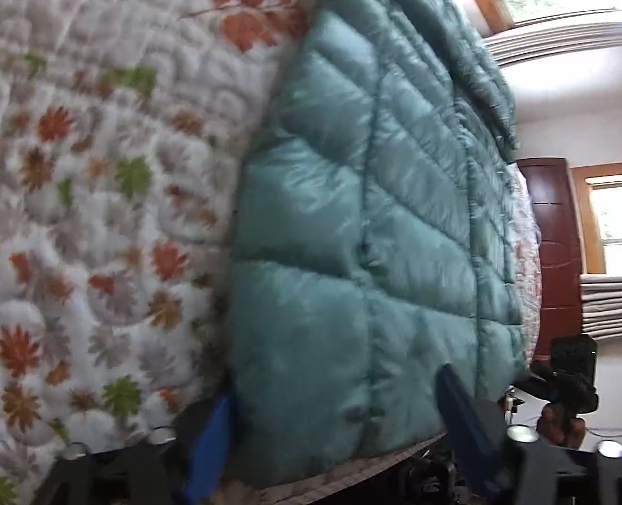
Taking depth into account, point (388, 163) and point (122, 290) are 13.6 cm apart.
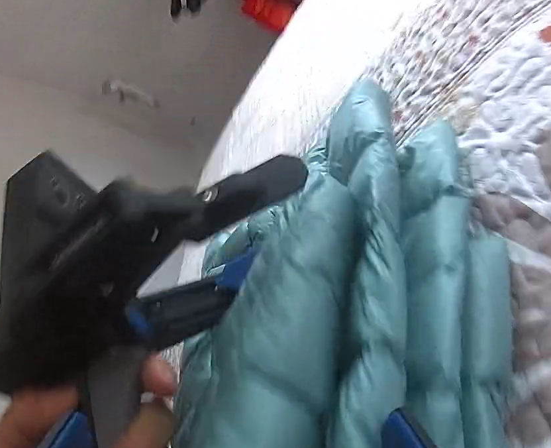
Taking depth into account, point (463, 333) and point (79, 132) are 205.6 cm apart.
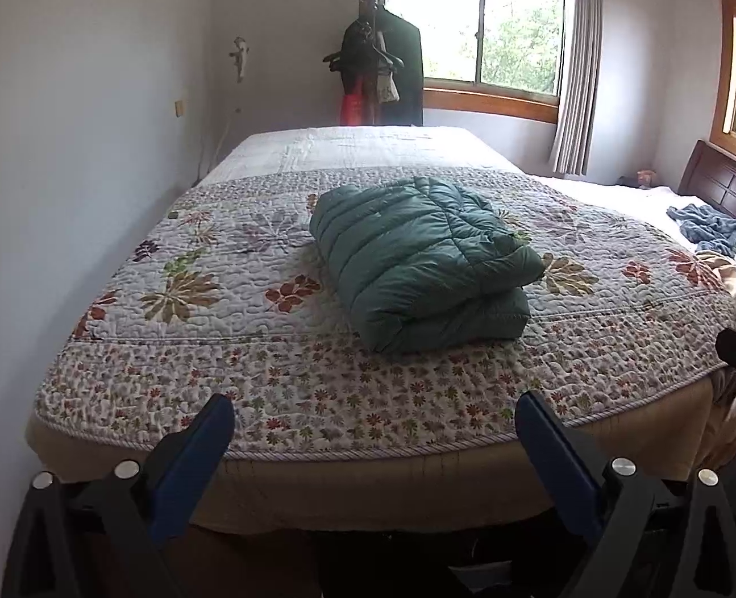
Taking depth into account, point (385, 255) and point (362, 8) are 201.6 cm apart.
